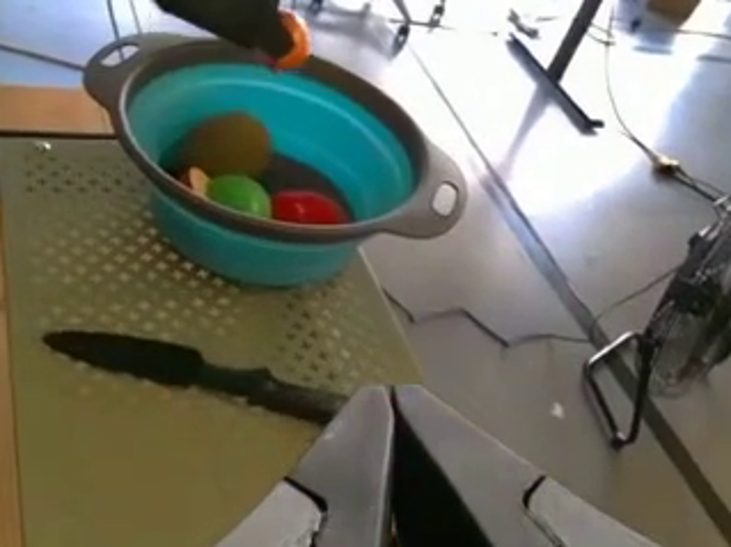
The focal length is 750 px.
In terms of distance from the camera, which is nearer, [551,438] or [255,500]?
[255,500]

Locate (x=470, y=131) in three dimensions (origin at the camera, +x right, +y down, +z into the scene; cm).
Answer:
(39.4, -53.5, 282.4)

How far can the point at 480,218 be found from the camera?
242.4 cm

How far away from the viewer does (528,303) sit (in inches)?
85.85

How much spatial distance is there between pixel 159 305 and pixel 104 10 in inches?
105.43

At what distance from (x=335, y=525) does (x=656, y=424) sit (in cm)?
209.0

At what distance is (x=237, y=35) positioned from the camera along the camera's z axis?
0.37 meters

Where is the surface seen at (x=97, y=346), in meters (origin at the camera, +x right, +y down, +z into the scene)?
(-0.143, 0.039, 0.387)

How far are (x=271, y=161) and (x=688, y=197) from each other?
2.77 meters

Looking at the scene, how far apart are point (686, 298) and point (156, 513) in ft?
5.61

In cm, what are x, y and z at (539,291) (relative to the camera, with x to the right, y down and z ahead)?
(51.6, 5.5, 223.5)

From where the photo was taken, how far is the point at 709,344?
1.88m

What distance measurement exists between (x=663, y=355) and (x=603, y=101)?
1849 millimetres

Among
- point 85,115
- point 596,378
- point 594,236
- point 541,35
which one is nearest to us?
point 85,115

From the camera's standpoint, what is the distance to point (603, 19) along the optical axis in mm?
4103

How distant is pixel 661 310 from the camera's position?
5.830 ft

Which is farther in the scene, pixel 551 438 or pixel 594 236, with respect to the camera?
pixel 594 236

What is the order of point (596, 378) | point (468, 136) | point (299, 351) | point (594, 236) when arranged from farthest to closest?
point (468, 136)
point (594, 236)
point (596, 378)
point (299, 351)

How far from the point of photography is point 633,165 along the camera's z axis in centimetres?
301.5

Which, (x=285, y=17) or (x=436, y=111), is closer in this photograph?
(x=285, y=17)

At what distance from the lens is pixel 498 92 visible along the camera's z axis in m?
3.15

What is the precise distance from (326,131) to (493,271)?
1.76m

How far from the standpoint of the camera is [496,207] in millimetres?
2508
